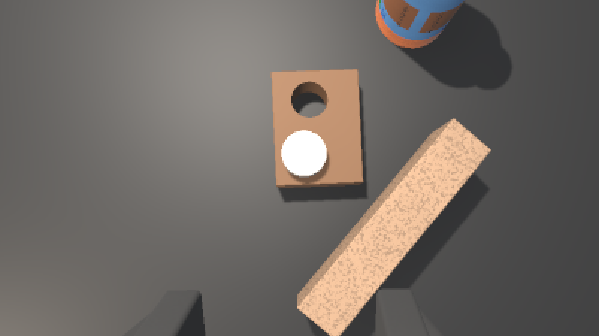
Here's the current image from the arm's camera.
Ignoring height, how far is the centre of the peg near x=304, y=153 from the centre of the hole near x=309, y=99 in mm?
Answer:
40 mm
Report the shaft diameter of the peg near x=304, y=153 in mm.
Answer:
31 mm
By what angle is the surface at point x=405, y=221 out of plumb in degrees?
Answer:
90°
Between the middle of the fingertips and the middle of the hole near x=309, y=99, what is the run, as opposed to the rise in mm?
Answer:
111 mm
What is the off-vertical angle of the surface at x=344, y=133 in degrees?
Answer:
90°
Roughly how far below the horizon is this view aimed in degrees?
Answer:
83°
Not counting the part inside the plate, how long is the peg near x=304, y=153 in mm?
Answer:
10 mm
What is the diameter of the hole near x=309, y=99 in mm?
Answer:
26 mm
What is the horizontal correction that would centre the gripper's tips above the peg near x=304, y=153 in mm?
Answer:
71 mm
